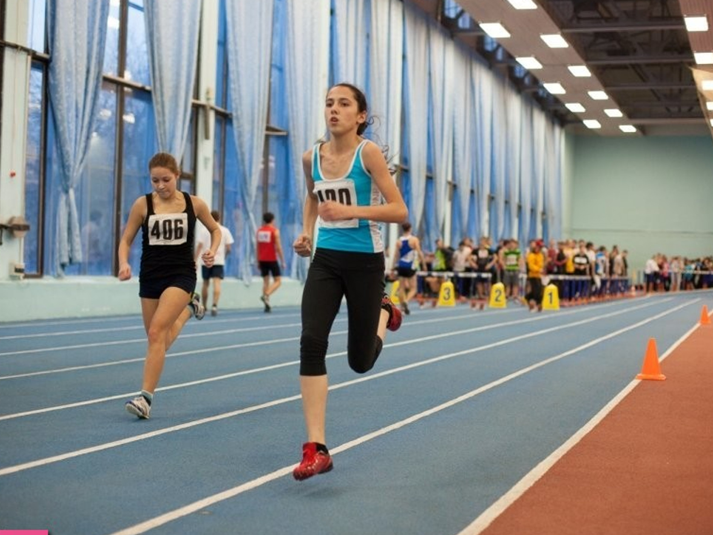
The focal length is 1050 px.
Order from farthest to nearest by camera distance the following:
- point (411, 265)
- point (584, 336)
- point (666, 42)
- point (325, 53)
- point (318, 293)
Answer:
point (666, 42), point (325, 53), point (411, 265), point (584, 336), point (318, 293)

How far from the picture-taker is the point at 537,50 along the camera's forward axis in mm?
28900

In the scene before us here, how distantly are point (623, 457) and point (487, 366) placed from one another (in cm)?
464

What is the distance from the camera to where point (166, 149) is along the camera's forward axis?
55.3 ft

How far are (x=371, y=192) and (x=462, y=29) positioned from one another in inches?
1097

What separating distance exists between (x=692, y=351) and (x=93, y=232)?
29.9ft

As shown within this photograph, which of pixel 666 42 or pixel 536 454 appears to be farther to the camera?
pixel 666 42

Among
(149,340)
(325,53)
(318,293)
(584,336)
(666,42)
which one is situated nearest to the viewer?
(318,293)

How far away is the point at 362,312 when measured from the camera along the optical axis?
4788 mm

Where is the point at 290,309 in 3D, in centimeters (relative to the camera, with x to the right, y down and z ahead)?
(-126, 80, 2002)

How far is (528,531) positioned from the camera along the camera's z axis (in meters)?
3.84

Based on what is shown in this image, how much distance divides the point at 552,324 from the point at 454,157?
51.0 feet

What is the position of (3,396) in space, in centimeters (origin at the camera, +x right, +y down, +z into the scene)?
(-236, 86, 706)

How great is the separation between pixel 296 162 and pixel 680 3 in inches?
341

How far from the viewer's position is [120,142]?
16.9 m

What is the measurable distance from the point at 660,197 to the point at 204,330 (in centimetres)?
4043

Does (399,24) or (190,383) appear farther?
(399,24)

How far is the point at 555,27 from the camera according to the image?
85.2ft

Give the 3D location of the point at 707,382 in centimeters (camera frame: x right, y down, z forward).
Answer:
(303, 99, 907)

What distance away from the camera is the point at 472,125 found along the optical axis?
34515 millimetres

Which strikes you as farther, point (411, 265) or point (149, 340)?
point (411, 265)

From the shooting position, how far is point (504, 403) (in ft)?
24.3

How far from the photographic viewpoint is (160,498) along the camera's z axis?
14.0 feet
